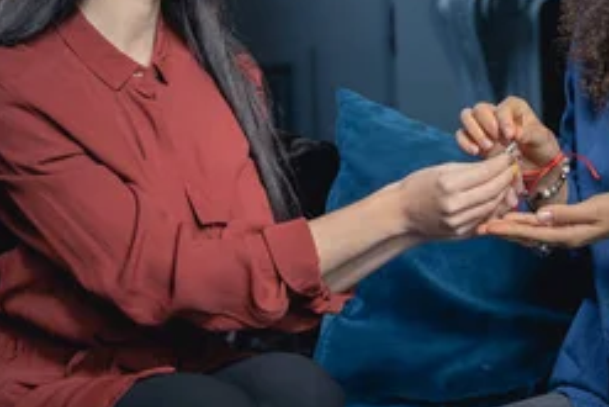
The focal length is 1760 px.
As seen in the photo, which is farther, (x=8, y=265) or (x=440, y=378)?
(x=440, y=378)

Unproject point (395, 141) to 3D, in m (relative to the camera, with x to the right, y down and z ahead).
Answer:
(0.14, -0.09, 2.70)

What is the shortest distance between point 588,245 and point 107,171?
0.60 meters

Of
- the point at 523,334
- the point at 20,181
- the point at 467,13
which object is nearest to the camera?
the point at 20,181

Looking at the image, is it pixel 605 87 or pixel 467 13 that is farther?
pixel 467 13

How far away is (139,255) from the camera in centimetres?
190

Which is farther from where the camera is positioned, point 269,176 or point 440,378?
point 440,378

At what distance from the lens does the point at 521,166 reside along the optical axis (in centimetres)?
219

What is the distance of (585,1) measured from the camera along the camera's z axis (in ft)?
7.41

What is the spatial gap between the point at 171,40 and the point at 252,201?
231 millimetres

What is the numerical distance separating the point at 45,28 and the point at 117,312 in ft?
1.12

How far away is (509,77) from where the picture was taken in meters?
5.60

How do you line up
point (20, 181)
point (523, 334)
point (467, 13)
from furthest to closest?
1. point (467, 13)
2. point (523, 334)
3. point (20, 181)

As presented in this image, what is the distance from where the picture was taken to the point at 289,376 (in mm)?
2015

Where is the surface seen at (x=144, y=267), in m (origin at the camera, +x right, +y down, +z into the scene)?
(-0.17, 0.07, 1.90)

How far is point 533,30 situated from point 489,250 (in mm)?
2962

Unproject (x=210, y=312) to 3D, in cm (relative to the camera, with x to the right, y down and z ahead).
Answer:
(-10, 12, 192)

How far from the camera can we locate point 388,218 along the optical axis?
2015 mm

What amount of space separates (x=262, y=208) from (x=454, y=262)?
59 cm

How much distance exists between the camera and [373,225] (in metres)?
2.01

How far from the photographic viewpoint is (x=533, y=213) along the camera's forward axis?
2.18 m

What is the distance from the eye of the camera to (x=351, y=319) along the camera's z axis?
2672 millimetres

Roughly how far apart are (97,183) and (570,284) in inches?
36.2
